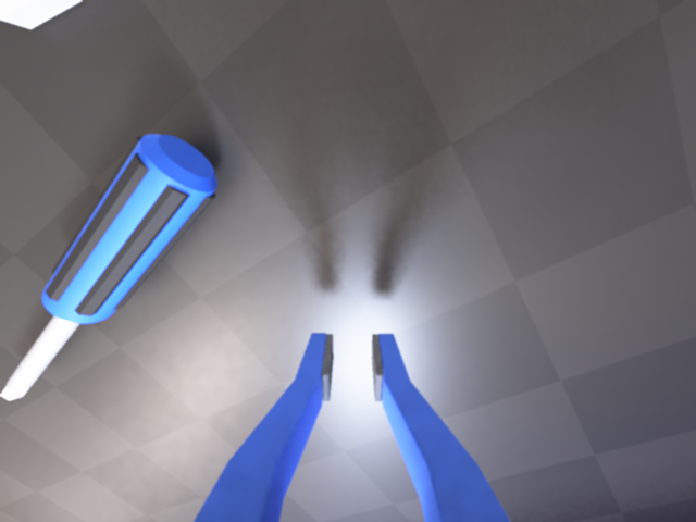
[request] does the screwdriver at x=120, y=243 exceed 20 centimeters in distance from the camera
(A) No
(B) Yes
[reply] A
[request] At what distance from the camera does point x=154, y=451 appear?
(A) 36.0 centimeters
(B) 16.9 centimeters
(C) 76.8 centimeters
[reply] B
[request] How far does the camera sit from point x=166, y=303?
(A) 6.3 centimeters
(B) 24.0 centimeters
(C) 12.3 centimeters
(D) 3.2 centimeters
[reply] C
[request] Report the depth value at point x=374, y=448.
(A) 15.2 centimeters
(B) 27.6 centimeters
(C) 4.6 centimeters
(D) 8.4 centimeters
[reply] A
